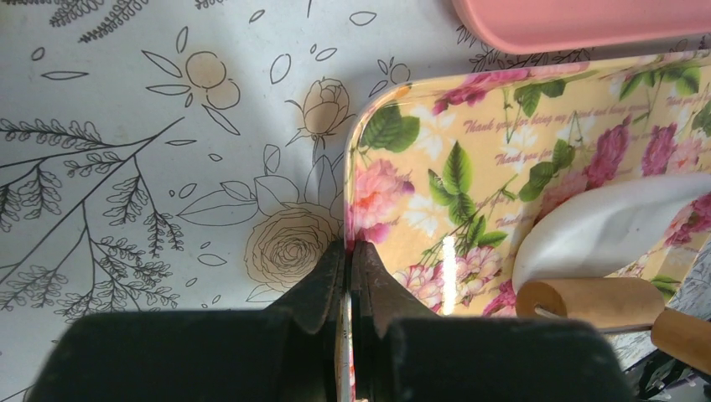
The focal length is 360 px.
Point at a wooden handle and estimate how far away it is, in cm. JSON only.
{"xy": [680, 331], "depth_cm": 16.6}
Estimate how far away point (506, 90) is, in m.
0.145
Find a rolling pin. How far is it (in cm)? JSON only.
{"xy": [618, 303], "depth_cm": 17.6}
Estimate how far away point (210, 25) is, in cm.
9.8
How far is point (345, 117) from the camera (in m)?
0.126
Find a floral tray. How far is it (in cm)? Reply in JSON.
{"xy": [477, 146], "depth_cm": 15.3}
